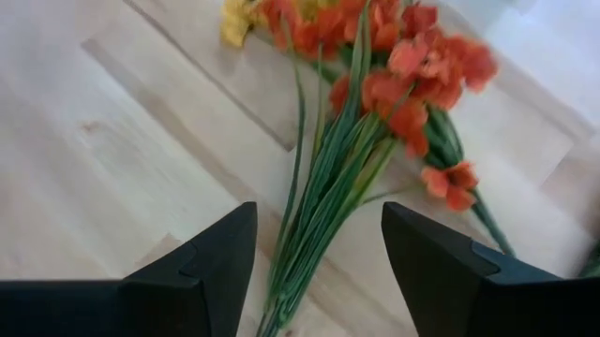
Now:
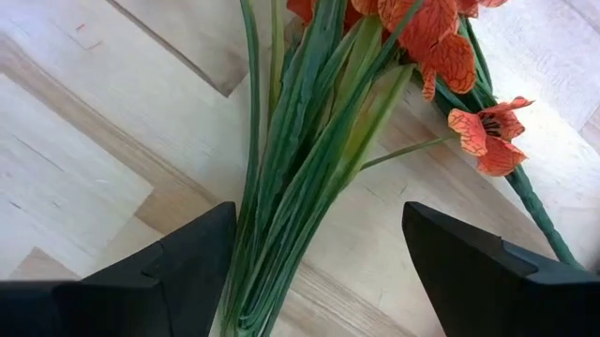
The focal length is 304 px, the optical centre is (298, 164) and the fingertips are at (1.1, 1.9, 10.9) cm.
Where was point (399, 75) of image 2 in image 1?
[391, 143]
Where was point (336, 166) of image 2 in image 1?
[349, 192]
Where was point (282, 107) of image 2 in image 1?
[321, 156]
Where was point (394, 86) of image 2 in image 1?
[388, 149]
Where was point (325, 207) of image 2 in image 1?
[342, 219]
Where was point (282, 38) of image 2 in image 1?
[324, 118]
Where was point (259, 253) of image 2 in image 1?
[297, 245]
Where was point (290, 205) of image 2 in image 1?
[320, 215]
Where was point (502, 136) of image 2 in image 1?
[461, 185]
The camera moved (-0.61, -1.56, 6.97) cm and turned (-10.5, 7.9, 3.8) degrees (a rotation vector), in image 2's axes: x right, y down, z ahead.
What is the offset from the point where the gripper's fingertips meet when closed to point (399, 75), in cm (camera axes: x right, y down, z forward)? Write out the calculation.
Match in image 1: (391, 143)
Lens distortion: small
Without the rotation = (391, 143) rotated by (10.5, -7.9, -3.8) degrees = (345, 82)
Parallax in x = 345 − 399 = -54 px
Pixels from centre = 345 − 298 = 47 px
Depth = (focal length × move right − pixels from centre × move ahead) / parallax = (304 × (-0.61) − 47 × 6.97) / (-54) = (-185.44 − 327.59) / (-54) = -513.03 / (-54) = 9.5 cm
Right of the camera = (x − centre x) × depth / focal length = (399 − 298) × 9.5 / 304 = 3.2 cm
Down from the camera = (y − centre y) × depth / focal length = (75 − 164) × 9.5 / 304 = -2.8 cm
From the fingertips = (right, down, depth) − fingertips = (3.2, -2.8, 9.5) − (1.1, 1.9, 10.9) = (2.1, -4.7, -1.4) cm
Would closing now pinch that exact spot? no
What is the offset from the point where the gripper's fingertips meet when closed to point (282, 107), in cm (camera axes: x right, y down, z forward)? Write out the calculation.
Match in image 1: (321, 156)
Lens distortion: small
Without the rotation = (321, 156) rotated by (10.5, -7.9, -3.8) degrees = (276, 99)
Parallax in y = 99 − 107 = -8 px, too small to triangulate
Depth ≈ 9.6 cm
Right of the camera = (x − centre x) × depth / focal length = (282 − 298) × 9.6 / 304 = -0.5 cm
Down from the camera = (y − centre y) × depth / focal length = (107 − 164) × 9.6 / 304 = -1.8 cm
From the fingertips = (right, down, depth) − fingertips = (-0.5, -1.8, 9.6) − (1.1, 1.9, 10.9) = (-1.6, -3.7, -1.3) cm
Would closing now pinch that exact spot? no
